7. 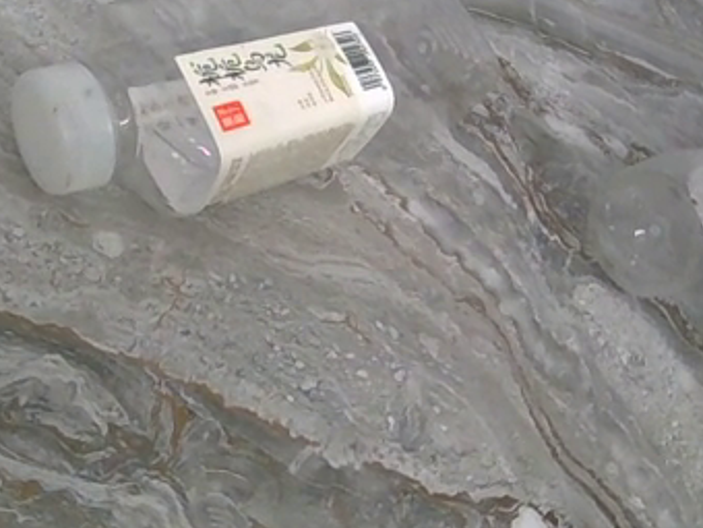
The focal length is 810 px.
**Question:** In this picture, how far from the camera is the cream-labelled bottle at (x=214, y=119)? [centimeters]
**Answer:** Roughly 25.4 cm

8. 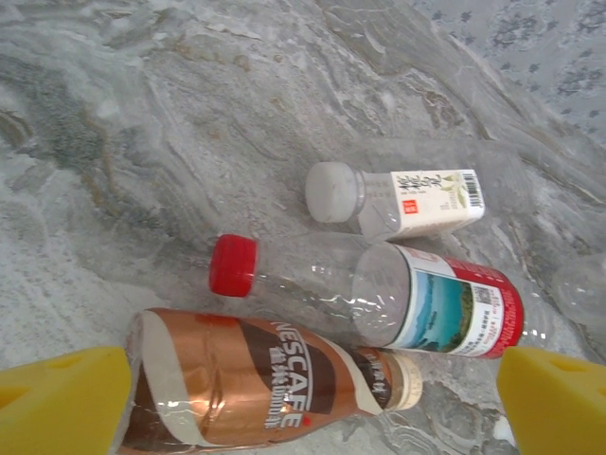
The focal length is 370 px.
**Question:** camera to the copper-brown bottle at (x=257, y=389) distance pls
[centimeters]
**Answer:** Roughly 15.2 cm

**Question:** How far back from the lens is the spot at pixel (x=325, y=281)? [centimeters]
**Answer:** Roughly 24.6 cm

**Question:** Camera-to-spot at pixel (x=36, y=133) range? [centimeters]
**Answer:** Roughly 20.7 cm

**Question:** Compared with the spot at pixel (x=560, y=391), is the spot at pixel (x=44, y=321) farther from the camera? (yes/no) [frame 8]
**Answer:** Yes

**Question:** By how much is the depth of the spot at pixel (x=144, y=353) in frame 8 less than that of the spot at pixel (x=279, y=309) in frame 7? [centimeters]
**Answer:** 15.1 cm

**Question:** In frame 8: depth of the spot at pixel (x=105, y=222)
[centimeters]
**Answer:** Roughly 20.7 cm

